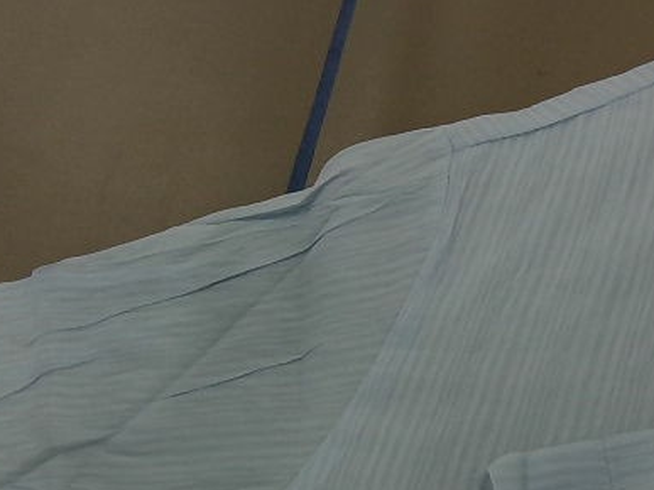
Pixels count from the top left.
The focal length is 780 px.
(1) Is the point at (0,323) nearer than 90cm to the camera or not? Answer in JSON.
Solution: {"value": true}
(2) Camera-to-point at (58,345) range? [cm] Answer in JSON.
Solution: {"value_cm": 41.9}
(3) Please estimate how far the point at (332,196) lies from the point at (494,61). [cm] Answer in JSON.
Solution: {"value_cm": 11.1}
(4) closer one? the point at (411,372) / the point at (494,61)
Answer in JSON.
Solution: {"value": "point at (411,372)"}
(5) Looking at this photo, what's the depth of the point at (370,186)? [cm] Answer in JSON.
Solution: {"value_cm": 39.7}
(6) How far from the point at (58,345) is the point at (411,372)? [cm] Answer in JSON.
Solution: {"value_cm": 19.3}
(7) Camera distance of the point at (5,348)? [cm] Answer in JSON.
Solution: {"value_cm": 42.9}
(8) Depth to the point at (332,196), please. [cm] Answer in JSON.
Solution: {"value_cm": 40.2}
